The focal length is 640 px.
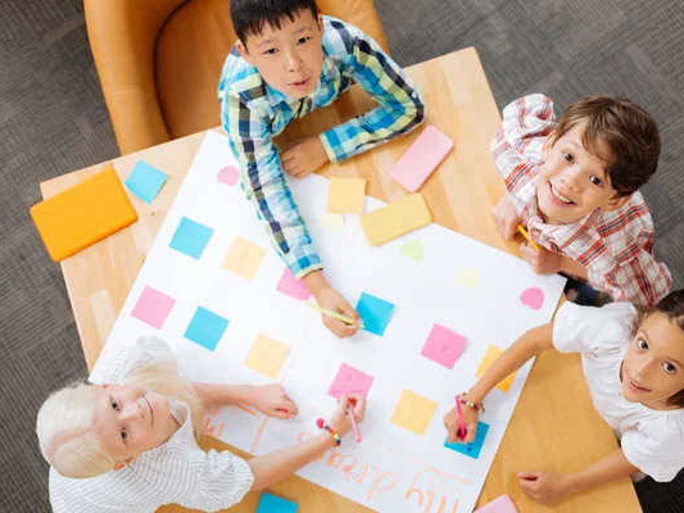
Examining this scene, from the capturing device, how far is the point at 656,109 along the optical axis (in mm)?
1731

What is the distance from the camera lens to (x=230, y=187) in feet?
3.85

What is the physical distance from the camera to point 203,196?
3.82 feet

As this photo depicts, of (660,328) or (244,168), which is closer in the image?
(660,328)

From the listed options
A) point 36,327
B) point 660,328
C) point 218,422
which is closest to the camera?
point 660,328

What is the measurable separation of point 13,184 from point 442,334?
1.39 metres

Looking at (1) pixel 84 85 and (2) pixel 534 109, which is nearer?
(2) pixel 534 109

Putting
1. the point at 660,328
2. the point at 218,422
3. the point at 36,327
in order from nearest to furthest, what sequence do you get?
the point at 660,328 → the point at 218,422 → the point at 36,327

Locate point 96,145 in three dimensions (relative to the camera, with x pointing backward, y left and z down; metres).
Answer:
(-1.87, 0.71, -0.32)

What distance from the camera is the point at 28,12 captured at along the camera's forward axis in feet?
6.36

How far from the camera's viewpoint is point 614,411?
1015mm

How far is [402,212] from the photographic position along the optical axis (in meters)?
1.13

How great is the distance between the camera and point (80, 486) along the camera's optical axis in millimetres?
1034

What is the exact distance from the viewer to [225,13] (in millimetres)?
1401

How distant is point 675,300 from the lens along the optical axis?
910 millimetres

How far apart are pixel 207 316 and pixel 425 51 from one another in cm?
111

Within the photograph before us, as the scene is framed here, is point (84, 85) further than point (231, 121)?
Yes

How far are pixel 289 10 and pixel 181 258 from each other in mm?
461

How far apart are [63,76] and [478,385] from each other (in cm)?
154

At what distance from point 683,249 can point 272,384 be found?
46.9 inches

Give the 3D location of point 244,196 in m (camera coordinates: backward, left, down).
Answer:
(-1.17, 0.18, -0.11)

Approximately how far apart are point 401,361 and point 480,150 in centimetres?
40

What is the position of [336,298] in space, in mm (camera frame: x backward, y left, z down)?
(-1084, 9, 71)
